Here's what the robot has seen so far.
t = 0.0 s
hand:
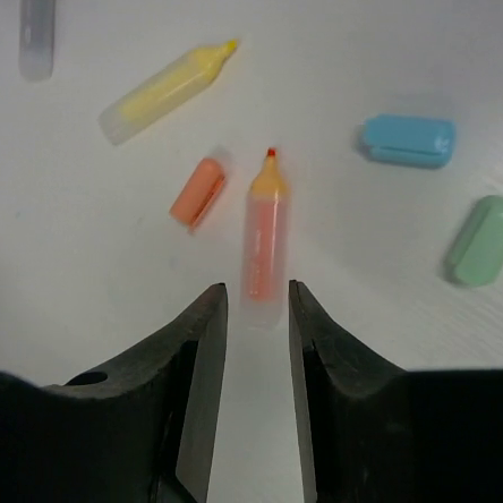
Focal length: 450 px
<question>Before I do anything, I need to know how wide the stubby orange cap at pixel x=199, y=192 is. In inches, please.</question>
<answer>About 0.7in.</answer>
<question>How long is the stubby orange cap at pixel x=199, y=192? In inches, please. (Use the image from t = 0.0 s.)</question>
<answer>1.6in or so.</answer>
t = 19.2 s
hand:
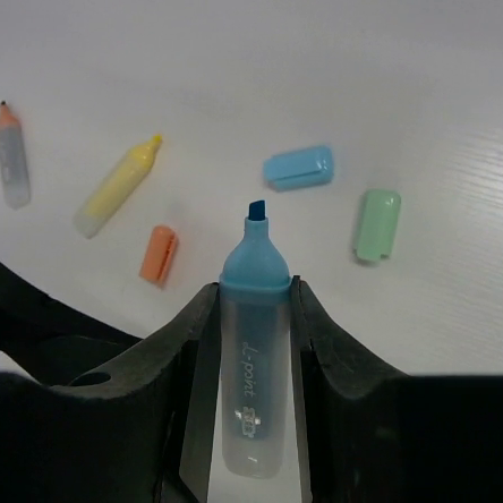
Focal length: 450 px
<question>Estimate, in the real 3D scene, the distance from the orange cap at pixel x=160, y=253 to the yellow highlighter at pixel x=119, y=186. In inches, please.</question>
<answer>Close to 2.8in.</answer>
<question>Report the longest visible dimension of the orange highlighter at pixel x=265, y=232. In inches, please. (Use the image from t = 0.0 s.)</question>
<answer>I'd put the orange highlighter at pixel x=265, y=232 at 4.0in.</answer>
